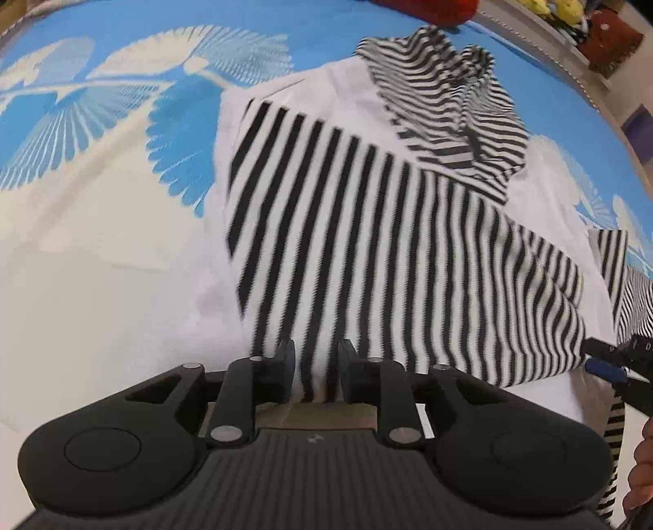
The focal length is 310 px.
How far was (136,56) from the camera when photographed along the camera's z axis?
253mm

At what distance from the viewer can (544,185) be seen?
0.31 metres

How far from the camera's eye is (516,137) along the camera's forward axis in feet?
0.94

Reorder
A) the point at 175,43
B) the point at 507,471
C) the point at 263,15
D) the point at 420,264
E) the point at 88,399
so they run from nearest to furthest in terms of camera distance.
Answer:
the point at 507,471 < the point at 88,399 < the point at 420,264 < the point at 175,43 < the point at 263,15

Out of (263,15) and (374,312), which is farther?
(263,15)

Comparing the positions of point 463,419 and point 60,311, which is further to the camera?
point 60,311

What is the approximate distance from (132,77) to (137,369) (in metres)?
0.31

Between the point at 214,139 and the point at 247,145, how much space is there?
0.04 meters

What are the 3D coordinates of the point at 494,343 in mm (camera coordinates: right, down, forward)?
(137, 55, 204)

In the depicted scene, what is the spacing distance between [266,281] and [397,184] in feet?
0.43

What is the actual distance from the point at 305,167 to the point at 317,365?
0.14 m

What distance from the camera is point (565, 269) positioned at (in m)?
0.24

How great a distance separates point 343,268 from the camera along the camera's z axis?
19.9 cm

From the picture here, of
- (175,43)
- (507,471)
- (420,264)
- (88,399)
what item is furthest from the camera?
(175,43)

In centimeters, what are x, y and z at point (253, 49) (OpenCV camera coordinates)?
(-7.8, -26.8, 28.5)

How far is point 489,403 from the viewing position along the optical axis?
2.74 inches

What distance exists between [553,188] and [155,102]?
49.3 centimetres

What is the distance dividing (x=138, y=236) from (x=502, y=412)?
219 millimetres

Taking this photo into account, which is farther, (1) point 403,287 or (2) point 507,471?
(1) point 403,287

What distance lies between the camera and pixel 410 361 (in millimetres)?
186

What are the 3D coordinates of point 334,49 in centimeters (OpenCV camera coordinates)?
(2.0, -28.9, 31.5)

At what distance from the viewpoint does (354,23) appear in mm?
366

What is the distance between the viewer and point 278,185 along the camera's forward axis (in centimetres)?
20.3
